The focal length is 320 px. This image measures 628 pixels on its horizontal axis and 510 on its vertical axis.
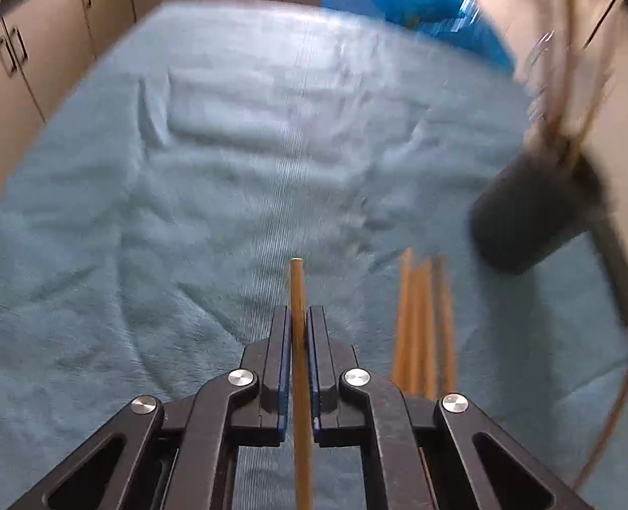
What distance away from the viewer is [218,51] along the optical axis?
28.0cm

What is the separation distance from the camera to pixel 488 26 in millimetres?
430

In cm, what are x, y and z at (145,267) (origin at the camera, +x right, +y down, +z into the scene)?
(-10.1, 0.9, 17.0)

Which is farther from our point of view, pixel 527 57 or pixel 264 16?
pixel 527 57

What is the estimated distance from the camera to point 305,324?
0.121 metres

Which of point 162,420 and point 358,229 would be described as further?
point 358,229

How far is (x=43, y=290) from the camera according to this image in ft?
0.479

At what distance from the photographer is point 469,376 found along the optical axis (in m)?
0.176

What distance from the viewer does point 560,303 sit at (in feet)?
0.704

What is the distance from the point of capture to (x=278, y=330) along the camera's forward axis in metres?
0.104

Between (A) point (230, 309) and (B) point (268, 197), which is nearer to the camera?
(A) point (230, 309)

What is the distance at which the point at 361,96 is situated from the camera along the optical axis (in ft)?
0.910

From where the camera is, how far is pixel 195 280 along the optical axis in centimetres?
17.3

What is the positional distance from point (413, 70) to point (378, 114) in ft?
0.414

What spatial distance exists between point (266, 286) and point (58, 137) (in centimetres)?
23.3

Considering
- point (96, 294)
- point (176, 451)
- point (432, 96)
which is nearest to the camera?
point (176, 451)

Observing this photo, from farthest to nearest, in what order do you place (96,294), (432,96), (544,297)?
(432,96)
(544,297)
(96,294)

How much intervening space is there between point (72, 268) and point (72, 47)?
115.7 centimetres

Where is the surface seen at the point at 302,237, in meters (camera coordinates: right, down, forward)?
(-0.007, -0.011, 0.198)

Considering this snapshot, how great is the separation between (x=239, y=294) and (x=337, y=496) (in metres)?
0.129

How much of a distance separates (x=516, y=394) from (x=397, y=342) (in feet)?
0.352

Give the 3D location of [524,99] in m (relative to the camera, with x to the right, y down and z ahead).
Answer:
(0.339, -0.238, 0.372)

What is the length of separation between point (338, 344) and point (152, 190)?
168mm
